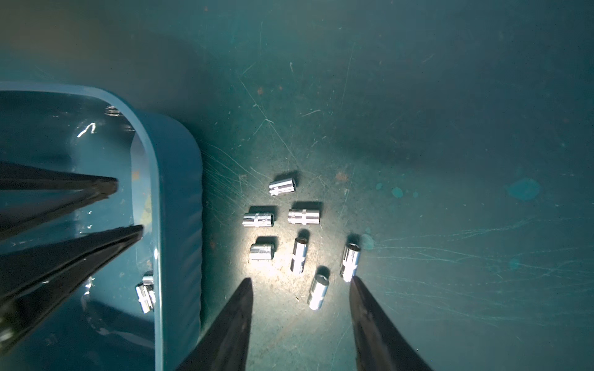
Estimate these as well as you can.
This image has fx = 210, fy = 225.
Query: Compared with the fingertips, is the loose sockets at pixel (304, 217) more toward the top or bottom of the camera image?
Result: Top
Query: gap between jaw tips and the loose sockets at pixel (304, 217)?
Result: About 78 millimetres
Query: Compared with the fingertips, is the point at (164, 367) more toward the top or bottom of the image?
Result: Bottom
